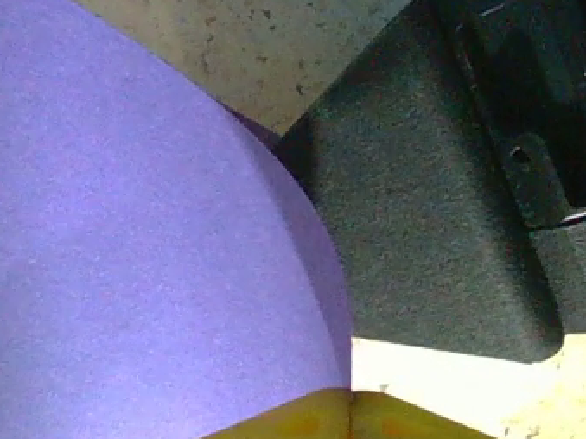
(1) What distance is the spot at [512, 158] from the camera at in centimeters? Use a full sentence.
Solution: The distance from the camera to the spot at [512, 158] is 10.2 cm.
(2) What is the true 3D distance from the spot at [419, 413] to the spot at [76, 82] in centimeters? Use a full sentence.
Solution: The vector from the spot at [419, 413] to the spot at [76, 82] has a length of 8.8 cm.
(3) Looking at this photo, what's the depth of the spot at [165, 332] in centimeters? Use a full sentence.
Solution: The range from the camera to the spot at [165, 332] is 12.7 cm.
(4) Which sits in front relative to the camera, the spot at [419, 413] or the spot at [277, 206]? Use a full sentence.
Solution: Depth-wise, of the spot at [419, 413] and the spot at [277, 206], the nearer is the spot at [419, 413].
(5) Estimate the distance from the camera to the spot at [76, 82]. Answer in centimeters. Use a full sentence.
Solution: Along the camera's viewing axis, the spot at [76, 82] is 12.9 cm out.
